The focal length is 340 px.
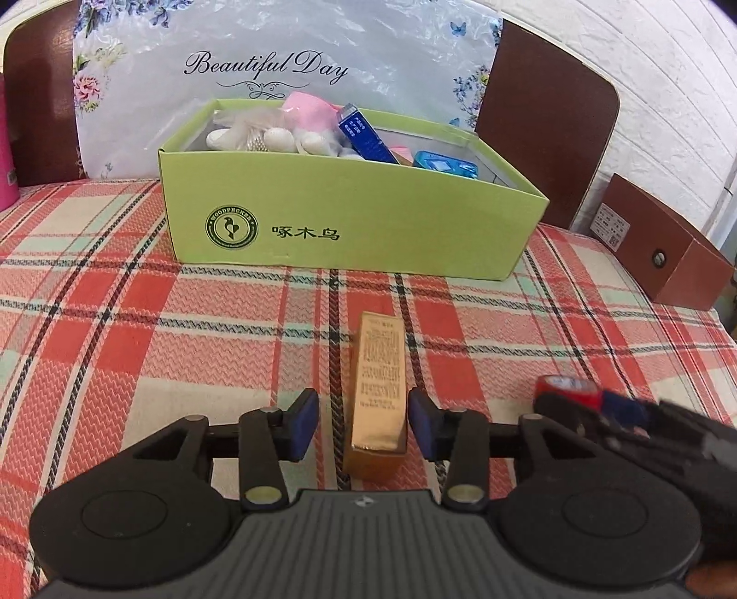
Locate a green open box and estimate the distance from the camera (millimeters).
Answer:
[350,217], 220 millimeters

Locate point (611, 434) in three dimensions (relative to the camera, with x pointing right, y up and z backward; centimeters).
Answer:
(11.1, -5.5, -11.7)

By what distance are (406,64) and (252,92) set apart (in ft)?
0.544

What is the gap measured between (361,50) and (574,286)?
1.086 feet

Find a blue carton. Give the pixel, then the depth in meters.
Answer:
(364,136), 0.212 meters

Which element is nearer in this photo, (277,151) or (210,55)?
(277,151)

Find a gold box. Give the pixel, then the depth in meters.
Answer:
[378,392], 0.136 meters

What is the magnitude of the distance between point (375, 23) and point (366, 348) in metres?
0.329

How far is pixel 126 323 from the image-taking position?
0.177 metres

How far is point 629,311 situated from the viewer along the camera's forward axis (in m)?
0.306

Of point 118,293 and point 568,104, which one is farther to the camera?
point 568,104

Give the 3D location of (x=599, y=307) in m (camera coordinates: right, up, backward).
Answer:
(0.246, 0.005, -0.297)

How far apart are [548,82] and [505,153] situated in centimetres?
11.4

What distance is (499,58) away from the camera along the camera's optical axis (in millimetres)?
281

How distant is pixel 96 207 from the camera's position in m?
0.256

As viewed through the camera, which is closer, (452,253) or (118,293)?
(118,293)

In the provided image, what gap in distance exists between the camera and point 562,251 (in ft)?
1.170

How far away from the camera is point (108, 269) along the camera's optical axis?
0.203 m

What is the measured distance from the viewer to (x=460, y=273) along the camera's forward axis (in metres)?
0.272

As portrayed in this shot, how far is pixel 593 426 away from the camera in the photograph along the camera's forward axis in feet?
0.413

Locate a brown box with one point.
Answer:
[663,249]
